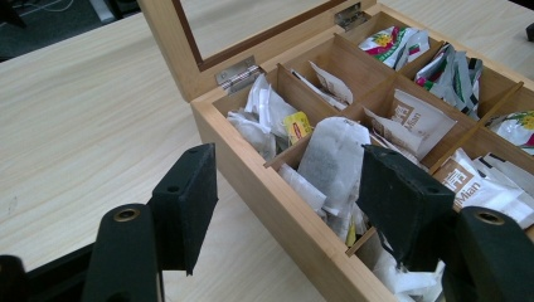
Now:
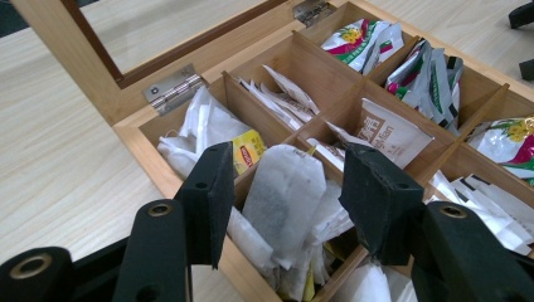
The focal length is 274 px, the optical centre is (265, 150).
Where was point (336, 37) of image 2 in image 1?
[370, 41]
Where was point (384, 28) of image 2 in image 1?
[413, 33]
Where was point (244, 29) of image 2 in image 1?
[295, 30]
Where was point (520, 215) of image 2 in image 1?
[531, 188]
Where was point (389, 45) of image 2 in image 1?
[417, 48]
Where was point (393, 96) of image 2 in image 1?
[421, 88]
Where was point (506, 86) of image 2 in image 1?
[521, 83]
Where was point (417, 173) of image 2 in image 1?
[440, 156]
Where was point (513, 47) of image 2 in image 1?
[530, 57]
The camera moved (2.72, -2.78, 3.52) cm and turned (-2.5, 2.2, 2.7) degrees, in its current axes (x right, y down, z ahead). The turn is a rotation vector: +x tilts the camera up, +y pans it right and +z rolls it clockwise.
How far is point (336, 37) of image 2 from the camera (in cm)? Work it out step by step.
Same point in image 1: (370, 41)
Lens distortion: small
Corrected for the turn = (370, 41) rotated by (2.5, -2.2, -2.7) degrees = (354, 24)
Disparity in x = 354 - 336 = 18 px
Pixels from centre = 354 - 265 = 89 px
Depth = (focal length * move right - pixels from centre * move ahead) / disparity = (274 * 2.72 - 89 * 3.52) / 18 = (745.28 - 313.28) / 18 = 432 / 18 = 24.0 cm
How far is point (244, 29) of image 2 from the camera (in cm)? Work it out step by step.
Same point in image 1: (295, 30)
Lens distortion: small
Corrected for the turn = (295, 30) rotated by (2.5, -2.2, -2.7) degrees = (279, 15)
Disparity in x = 279 - 244 = 35 px
Pixels from centre = 279 - 265 = 14 px
Depth = (focal length * move right - pixels from centre * move ahead) / disparity = (274 * 2.72 - 14 * 3.52) / 35 = (745.28 - 49.28) / 35 = 696 / 35 = 19.9 cm
